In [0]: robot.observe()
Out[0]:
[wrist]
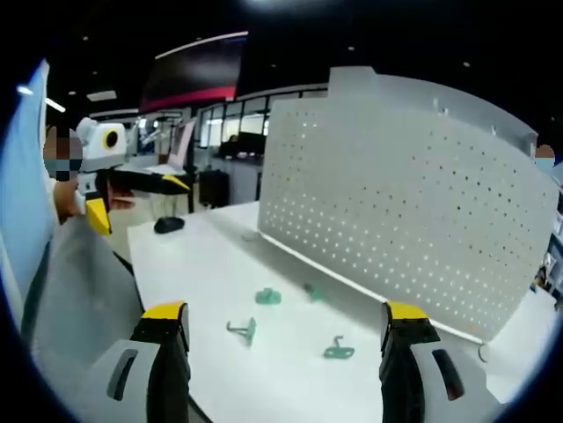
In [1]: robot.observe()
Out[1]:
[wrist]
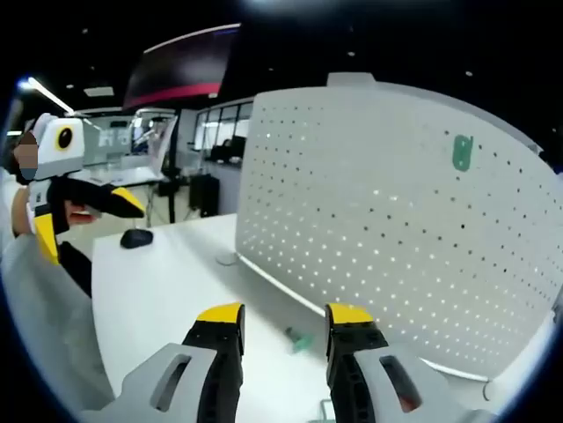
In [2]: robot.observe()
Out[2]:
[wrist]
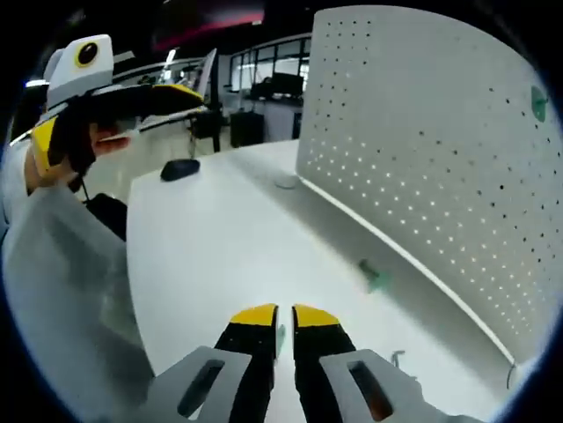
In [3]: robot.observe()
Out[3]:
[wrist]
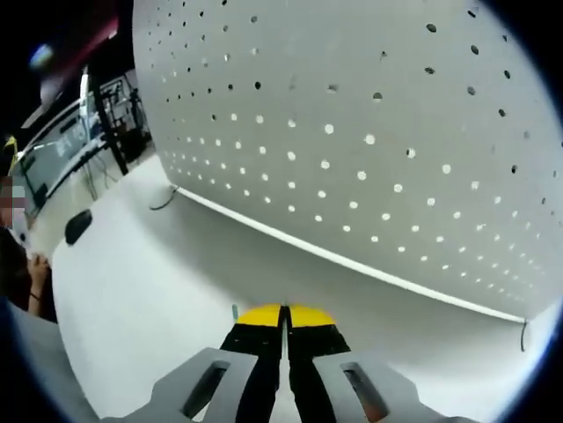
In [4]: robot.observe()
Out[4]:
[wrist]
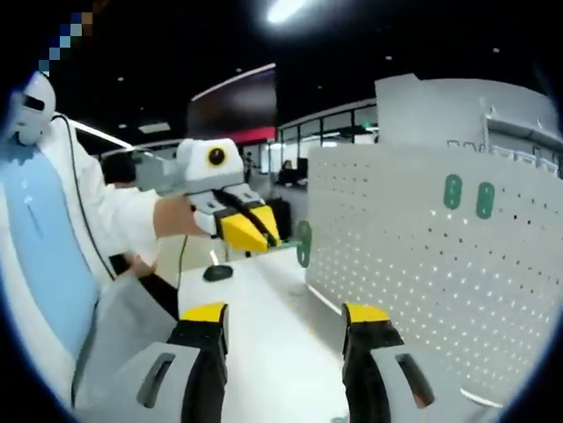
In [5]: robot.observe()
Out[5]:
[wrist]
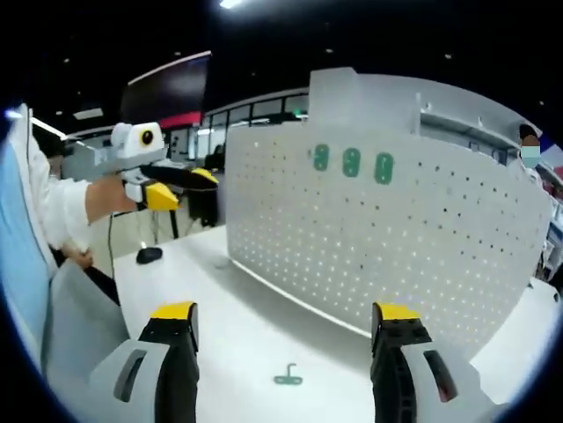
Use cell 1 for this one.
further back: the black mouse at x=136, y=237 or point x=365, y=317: the black mouse at x=136, y=237
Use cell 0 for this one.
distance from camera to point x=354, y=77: 2.14 m
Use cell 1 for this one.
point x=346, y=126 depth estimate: 0.23 m
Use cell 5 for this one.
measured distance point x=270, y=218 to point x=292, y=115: 3.76 m
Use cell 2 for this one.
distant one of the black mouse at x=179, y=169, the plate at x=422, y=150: the black mouse
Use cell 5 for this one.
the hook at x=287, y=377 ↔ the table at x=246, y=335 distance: 0.12 m
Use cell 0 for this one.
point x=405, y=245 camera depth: 0.28 m
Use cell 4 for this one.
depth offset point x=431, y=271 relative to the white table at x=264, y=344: -0.11 m
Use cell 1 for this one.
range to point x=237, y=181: 2.28 m
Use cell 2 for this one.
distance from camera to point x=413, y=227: 0.23 m
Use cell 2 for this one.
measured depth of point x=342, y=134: 0.27 m
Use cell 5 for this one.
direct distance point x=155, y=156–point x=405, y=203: 0.39 m
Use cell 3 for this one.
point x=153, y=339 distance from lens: 0.12 m
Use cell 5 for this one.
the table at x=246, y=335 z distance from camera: 0.30 m
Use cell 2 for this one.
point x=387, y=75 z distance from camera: 0.17 m
